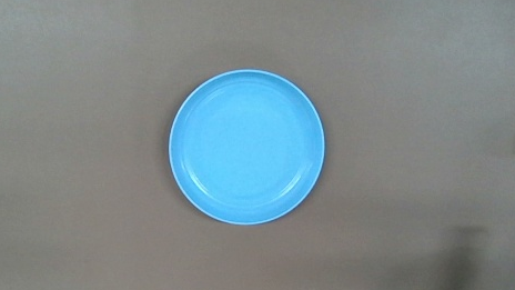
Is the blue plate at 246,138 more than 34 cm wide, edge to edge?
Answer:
nope
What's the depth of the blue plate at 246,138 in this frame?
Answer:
21.9 in
